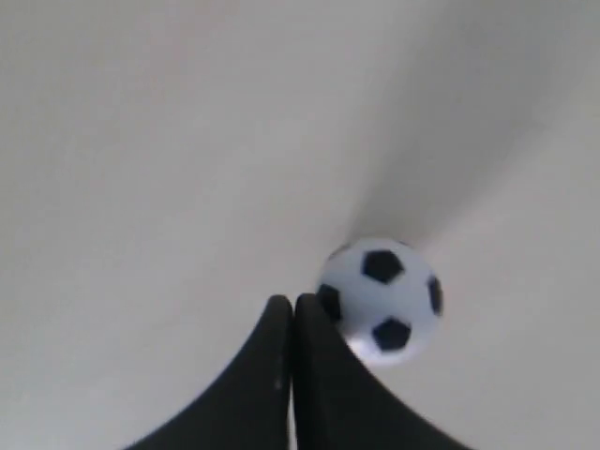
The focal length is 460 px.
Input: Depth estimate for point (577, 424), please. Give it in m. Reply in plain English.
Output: Point (577, 424) is at a depth of 0.190 meters.
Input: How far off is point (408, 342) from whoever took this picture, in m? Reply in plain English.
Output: Looking through the camera, point (408, 342) is about 0.120 meters away.
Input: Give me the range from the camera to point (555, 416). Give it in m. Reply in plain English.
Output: The range from the camera to point (555, 416) is 0.187 meters.
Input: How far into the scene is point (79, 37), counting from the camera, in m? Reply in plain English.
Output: From the viewpoint of this photo, point (79, 37) is 0.119 meters away.
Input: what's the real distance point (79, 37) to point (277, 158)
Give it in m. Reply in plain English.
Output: A straight line from point (79, 37) to point (277, 158) would be 0.060 meters long.
